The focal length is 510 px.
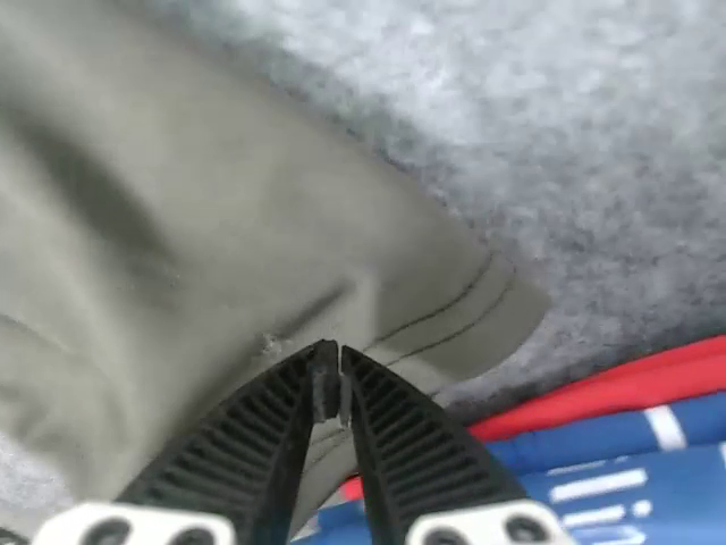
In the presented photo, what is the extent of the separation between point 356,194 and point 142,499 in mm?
74

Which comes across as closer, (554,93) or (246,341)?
(554,93)

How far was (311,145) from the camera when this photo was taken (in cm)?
12.1

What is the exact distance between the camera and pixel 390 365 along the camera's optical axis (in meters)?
0.143

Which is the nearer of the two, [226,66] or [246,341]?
[226,66]

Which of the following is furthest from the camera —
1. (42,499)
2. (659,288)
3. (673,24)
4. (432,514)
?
(42,499)

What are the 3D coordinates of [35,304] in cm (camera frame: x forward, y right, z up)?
(14.8, -9.8, -0.9)

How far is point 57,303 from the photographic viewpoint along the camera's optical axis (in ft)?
0.478

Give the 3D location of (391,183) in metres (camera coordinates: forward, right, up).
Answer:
(0.121, 0.004, 0.021)

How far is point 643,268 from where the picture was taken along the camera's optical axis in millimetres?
128

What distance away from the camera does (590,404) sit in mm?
127

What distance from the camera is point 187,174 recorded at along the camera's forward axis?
0.409 feet

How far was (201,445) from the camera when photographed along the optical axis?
0.298 feet

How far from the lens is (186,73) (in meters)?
0.116

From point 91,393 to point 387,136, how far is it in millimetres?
125

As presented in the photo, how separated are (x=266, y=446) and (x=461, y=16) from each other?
0.092 meters

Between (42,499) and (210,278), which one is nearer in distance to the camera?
(210,278)

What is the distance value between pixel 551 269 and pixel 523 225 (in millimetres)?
15

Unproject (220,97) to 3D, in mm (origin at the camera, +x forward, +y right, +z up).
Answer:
(118, -35, 40)

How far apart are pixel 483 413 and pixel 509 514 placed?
0.275 ft

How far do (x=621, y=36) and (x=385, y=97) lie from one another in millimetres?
49

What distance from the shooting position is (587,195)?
0.121m

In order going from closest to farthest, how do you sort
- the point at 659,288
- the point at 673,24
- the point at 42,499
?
the point at 673,24, the point at 659,288, the point at 42,499
